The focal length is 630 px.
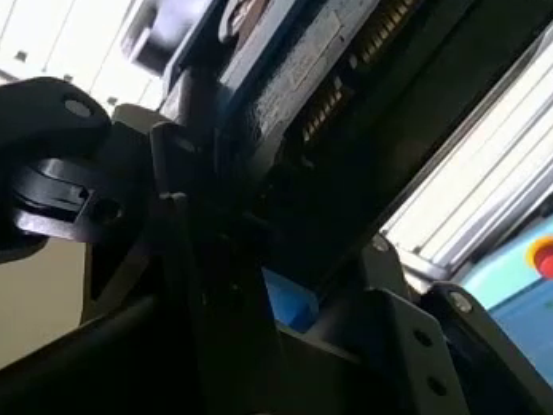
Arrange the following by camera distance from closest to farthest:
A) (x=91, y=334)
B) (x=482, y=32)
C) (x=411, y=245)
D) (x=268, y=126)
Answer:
(x=91, y=334), (x=482, y=32), (x=268, y=126), (x=411, y=245)

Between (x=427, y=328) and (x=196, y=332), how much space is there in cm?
4.4

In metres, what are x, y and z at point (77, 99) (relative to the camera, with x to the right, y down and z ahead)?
(-0.036, -0.019, 0.110)

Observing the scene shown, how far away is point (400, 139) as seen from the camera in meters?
0.109

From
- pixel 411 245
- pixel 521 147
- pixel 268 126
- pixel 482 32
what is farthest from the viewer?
pixel 411 245

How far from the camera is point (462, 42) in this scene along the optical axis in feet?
0.329

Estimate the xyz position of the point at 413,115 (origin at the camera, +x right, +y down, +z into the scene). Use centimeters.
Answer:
(2.3, -1.5, 10.7)

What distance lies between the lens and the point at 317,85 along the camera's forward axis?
10.9 centimetres

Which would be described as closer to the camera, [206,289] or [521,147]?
[206,289]

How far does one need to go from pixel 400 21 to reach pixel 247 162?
0.038m

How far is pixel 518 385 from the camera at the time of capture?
107 mm

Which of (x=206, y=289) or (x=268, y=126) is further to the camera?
(x=268, y=126)

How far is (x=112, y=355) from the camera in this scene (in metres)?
0.077

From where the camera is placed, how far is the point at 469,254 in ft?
2.031

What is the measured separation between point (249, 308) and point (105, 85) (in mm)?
458

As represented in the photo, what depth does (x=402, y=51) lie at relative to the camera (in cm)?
10.3

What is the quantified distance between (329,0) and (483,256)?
21.35 inches

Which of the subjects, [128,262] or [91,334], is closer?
[91,334]

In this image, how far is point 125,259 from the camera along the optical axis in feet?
0.342

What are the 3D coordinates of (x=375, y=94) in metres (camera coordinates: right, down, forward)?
(0.016, -0.019, 0.106)

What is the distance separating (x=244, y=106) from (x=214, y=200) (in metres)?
0.031

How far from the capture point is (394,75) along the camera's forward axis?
105mm

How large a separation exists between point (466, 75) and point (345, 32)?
0.021 meters
